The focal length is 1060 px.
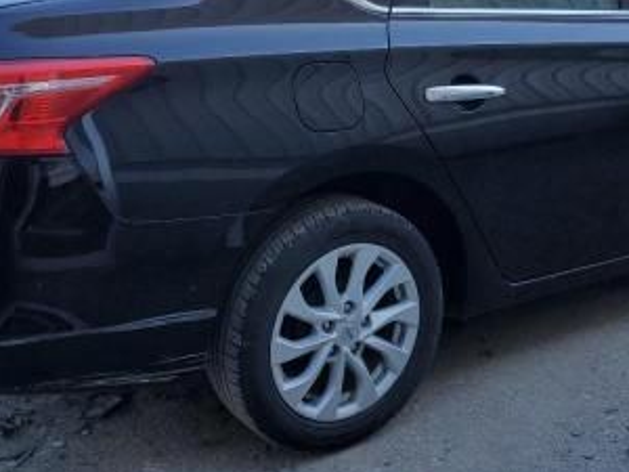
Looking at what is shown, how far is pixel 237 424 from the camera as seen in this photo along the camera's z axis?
10.5 feet

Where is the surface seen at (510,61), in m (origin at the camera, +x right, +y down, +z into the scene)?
(0.58, -0.51, 3.08)

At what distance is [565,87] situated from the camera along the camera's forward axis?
10.5 feet

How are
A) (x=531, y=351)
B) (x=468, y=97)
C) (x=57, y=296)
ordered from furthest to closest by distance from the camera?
1. (x=531, y=351)
2. (x=468, y=97)
3. (x=57, y=296)

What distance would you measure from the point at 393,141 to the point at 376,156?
6 cm

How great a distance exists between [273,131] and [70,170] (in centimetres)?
51

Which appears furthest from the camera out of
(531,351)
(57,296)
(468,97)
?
(531,351)

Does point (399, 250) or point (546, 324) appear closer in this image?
point (399, 250)

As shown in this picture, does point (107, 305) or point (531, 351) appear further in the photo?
point (531, 351)

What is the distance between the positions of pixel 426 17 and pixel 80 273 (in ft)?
3.88

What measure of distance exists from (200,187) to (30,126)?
1.37 ft

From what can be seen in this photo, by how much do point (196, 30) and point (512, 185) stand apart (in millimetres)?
1102

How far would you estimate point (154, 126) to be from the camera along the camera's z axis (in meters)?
2.52

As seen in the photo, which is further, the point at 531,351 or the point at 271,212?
the point at 531,351

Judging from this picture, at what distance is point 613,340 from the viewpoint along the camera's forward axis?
370 centimetres

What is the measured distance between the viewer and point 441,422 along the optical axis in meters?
3.18

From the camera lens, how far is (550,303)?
405 centimetres

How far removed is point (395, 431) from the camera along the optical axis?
10.3ft

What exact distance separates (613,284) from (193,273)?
2.17 m

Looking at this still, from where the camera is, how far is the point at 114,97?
248 centimetres

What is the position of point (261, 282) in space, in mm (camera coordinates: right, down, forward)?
(-134, 115, 2739)

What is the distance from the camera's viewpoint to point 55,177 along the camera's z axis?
8.04 ft

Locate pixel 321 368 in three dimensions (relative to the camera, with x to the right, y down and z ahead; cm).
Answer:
(2, 36, 294)
